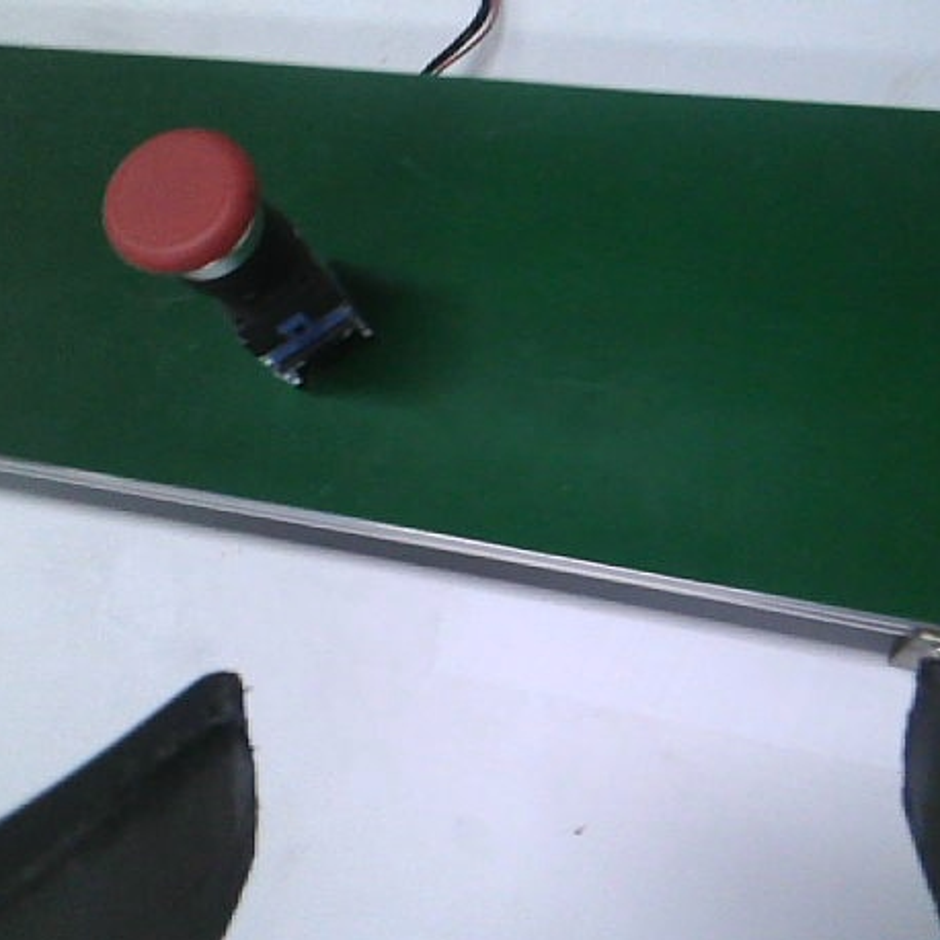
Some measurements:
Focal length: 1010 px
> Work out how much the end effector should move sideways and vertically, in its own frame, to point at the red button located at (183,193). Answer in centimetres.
left 9.3 cm; up 4.8 cm
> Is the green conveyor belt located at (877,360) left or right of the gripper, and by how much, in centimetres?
right 7.7 cm
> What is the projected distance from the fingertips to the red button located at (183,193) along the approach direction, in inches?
5.5 in
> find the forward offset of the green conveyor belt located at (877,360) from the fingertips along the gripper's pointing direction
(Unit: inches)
6.7 in
